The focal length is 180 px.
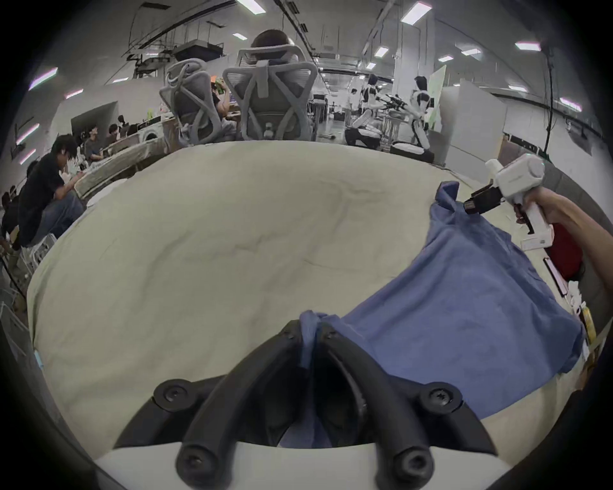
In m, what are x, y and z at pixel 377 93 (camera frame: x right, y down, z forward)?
(1.279, -2.760, 2.366)

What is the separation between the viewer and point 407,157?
226.8cm

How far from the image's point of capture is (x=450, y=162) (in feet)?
7.058

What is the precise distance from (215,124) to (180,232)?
130.6 cm

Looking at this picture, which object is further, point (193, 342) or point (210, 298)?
point (210, 298)

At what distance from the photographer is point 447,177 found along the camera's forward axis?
616 millimetres

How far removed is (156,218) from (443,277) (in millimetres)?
495

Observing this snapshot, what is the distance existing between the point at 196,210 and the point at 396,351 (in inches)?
14.19

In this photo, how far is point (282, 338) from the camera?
8.8cm

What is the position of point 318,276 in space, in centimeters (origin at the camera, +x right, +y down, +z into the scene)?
(1.2, 3.4, 19.7)

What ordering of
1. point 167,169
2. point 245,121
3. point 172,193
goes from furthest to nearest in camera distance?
point 245,121 → point 167,169 → point 172,193

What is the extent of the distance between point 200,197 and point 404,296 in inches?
15.65

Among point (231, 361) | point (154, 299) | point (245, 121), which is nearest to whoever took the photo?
point (231, 361)

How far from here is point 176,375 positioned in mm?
101

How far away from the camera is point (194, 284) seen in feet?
0.580

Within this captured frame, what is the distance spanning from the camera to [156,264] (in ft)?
0.629

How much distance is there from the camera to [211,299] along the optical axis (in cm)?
16.5

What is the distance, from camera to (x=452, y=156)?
2.078 meters

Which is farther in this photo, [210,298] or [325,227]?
[325,227]

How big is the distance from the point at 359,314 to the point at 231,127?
1568 mm

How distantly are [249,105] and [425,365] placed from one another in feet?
4.091

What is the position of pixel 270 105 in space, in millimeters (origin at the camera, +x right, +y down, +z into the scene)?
(-206, -790, 817)

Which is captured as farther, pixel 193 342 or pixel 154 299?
pixel 154 299
